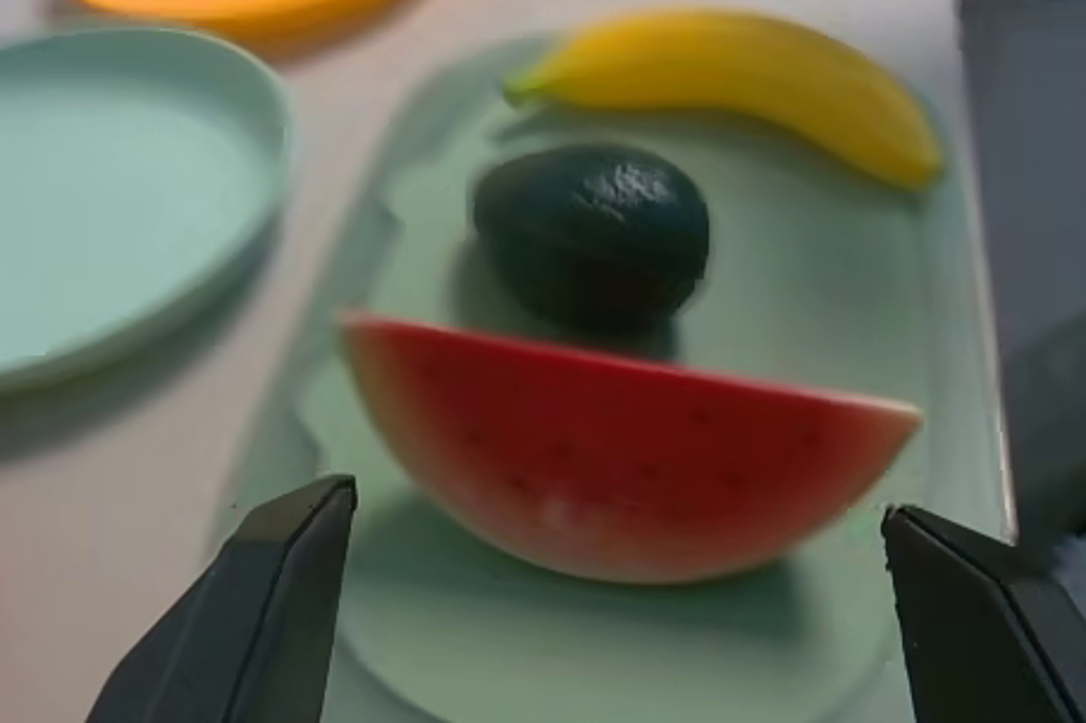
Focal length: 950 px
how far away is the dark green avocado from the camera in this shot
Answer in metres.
0.267
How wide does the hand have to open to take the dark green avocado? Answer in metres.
0.068
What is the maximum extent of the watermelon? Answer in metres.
0.107
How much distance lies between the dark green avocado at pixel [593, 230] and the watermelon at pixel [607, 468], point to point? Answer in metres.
0.088
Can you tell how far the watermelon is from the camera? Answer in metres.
0.211
